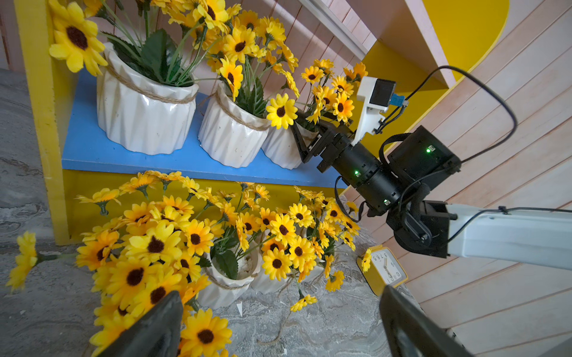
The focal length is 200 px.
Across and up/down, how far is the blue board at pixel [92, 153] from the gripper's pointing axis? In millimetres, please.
183 millimetres left; 25 millimetres up

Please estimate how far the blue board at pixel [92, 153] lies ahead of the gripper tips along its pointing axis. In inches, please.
4.9 inches

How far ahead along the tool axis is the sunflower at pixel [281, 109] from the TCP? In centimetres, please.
18.8 centimetres

